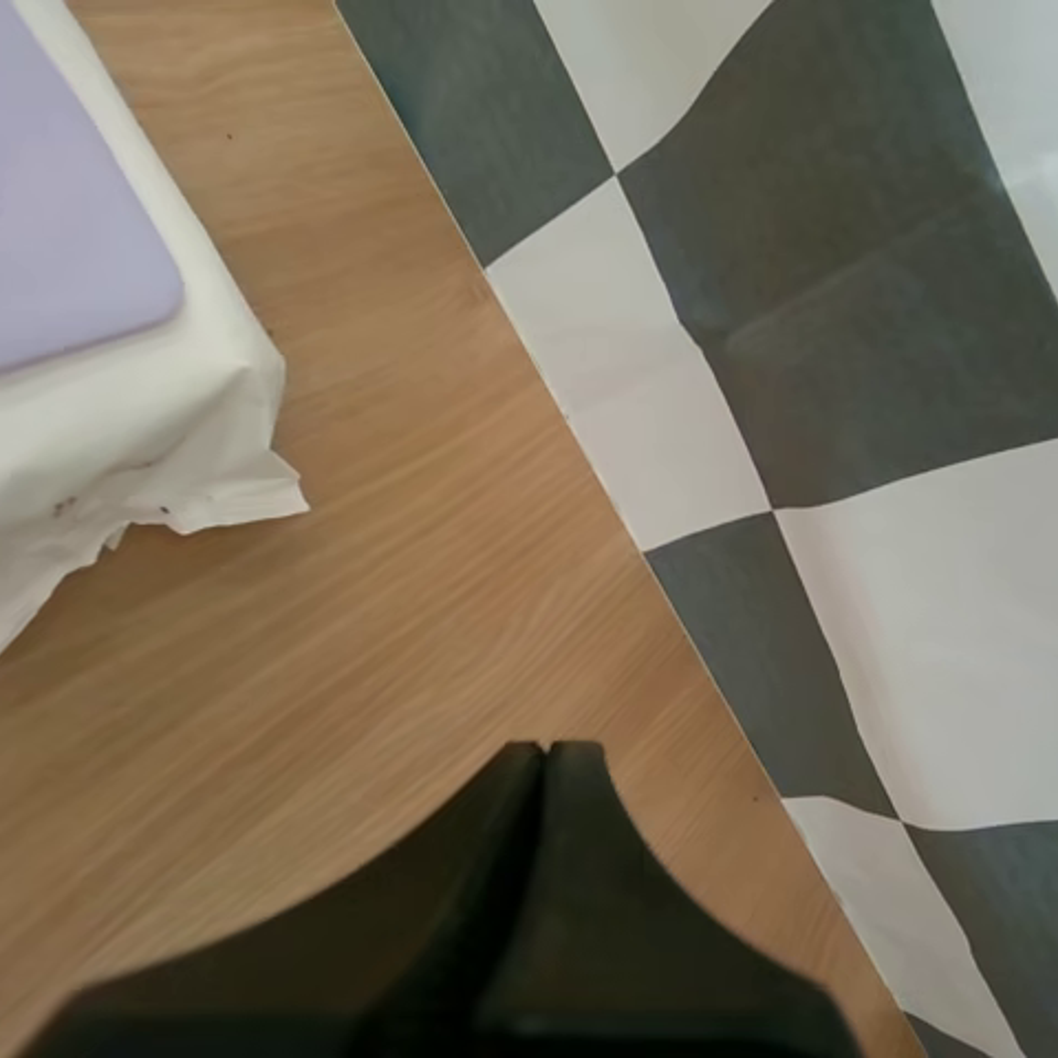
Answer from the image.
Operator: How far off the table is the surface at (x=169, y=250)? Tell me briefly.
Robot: Its height is 2.9 in.
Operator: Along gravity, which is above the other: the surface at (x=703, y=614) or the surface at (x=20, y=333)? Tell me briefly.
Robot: The surface at (x=20, y=333) is higher.
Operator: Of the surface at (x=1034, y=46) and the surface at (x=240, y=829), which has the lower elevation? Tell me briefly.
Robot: It's the surface at (x=240, y=829).
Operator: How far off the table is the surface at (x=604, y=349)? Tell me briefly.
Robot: Its height is 1.6 in.
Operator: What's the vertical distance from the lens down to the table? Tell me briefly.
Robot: The camera is at 12.0 in.
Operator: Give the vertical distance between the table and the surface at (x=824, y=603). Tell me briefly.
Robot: Its height is 3.7 in.
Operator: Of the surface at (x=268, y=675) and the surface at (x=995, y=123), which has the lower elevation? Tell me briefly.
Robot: It's the surface at (x=268, y=675).
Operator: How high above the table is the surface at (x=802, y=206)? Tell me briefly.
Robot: It's 6.6 in up.
